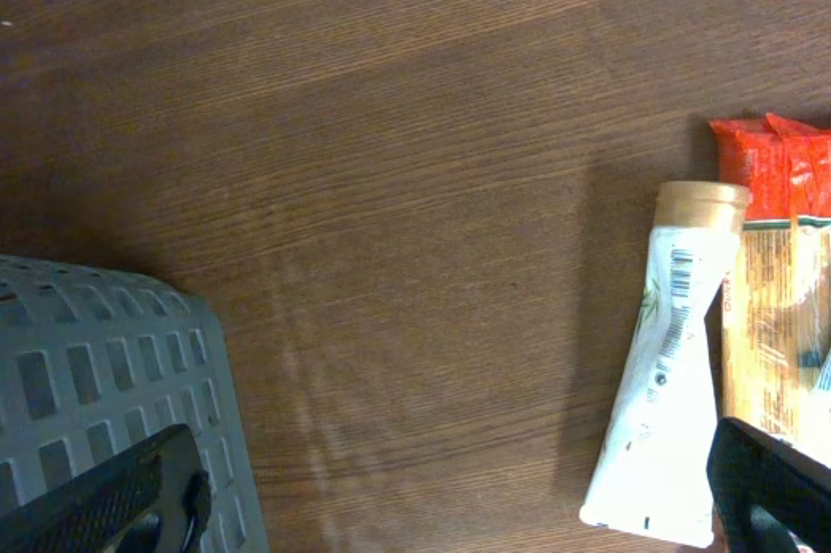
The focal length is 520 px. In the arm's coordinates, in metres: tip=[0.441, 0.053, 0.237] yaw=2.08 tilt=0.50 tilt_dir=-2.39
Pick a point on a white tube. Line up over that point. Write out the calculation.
White tube: at (671, 363)
Spot straight below the gripper: (504, 330)
Error right in the image ~ 0.097 m
Error up in the image ~ -0.014 m
Image right, in the arm's axes = (cos(yaw), sin(yaw)) = (cos(2.08), sin(2.08)) = (-0.487, 0.873)
Image up, in the arm's axes = (-sin(yaw), cos(yaw)) = (-0.873, -0.487)
Move = error right * image right + error up * image up = 0.097 * (-0.487, 0.873) + (-0.014) * (-0.873, -0.487) = (-0.035, 0.091) m
Goal = tip + move = (0.441, 0.053) + (-0.035, 0.091) = (0.406, 0.144) m
Distance to move = sqrt((-0.035)**2 + 0.091**2) = 0.097 m
Lined up already (within 0.02 m)? 0.097 >= 0.02, so no
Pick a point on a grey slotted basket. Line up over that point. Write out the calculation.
Grey slotted basket: at (77, 396)
Spot straight below the gripper: (504, 330)
Error right in the image ~ -0.169 m
Error up in the image ~ -0.017 m
Image right, in the arm's axes = (cos(yaw), sin(yaw)) = (cos(2.08), sin(2.08)) = (-0.487, 0.873)
Image up, in the arm's axes = (-sin(yaw), cos(yaw)) = (-0.873, -0.487)
Move = error right * image right + error up * image up = -0.169 * (-0.487, 0.873) + (-0.017) * (-0.873, -0.487) = (0.097, -0.139) m
Goal = tip + move = (0.441, 0.053) + (0.097, -0.139) = (0.538, -0.086) m
Distance to move = sqrt(0.097**2 + (-0.139)**2) = 0.169 m
Lined up already (within 0.02 m)? 0.169 >= 0.02, so no
